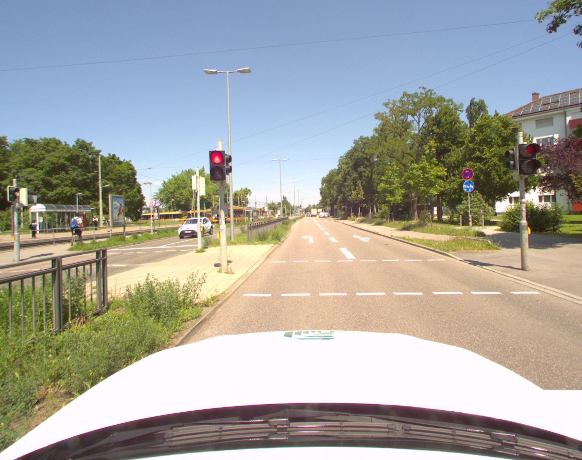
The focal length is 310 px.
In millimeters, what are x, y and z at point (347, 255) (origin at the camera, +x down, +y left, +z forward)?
(861, -1996, 10978)

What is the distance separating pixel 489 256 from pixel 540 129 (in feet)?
150

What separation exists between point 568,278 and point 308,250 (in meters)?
8.15

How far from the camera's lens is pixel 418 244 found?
1313 centimetres

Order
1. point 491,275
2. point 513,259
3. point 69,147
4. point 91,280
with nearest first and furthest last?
point 91,280, point 491,275, point 513,259, point 69,147

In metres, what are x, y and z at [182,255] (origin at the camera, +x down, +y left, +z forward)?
(0.94, 4.06, 12.18)

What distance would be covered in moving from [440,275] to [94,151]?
209 feet

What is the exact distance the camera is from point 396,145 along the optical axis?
31670 millimetres

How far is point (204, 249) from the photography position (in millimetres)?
12935

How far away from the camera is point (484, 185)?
2814 cm

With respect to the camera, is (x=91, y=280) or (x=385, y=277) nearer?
(x=91, y=280)

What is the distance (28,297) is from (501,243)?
14065 mm

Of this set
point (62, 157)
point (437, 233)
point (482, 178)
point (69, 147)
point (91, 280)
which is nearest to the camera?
point (91, 280)

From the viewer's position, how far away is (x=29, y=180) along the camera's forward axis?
50.6 meters

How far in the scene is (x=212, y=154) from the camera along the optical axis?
7.65m

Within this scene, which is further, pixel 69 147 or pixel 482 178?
pixel 69 147

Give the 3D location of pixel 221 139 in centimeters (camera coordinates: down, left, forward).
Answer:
(-227, 174, 794)

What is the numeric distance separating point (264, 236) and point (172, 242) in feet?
26.4

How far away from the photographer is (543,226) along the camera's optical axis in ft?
54.0

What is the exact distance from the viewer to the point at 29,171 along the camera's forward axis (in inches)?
2025

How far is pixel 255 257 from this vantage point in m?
10.6

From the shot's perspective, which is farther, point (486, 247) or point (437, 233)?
point (437, 233)

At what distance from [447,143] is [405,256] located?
2957 cm
